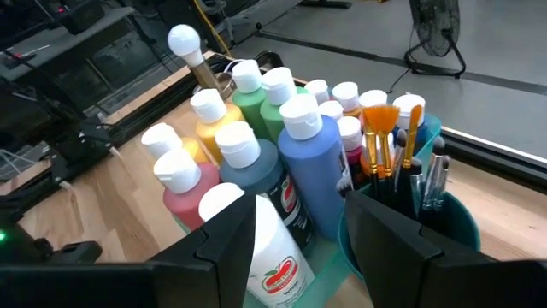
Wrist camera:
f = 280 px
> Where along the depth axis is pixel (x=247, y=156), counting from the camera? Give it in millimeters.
202mm.
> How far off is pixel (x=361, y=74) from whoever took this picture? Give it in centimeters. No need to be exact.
191cm.
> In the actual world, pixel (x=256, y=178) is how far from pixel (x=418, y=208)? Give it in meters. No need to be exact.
0.11m.
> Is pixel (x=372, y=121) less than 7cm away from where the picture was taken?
No.
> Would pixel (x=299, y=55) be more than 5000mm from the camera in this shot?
No.
